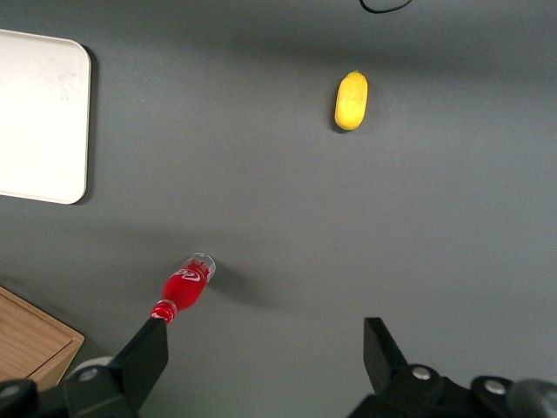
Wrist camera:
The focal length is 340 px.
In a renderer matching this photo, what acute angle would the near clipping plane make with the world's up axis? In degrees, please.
Approx. 80°.

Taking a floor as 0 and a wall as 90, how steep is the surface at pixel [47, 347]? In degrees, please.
Approx. 89°.

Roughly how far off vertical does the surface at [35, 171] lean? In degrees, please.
Approx. 89°.

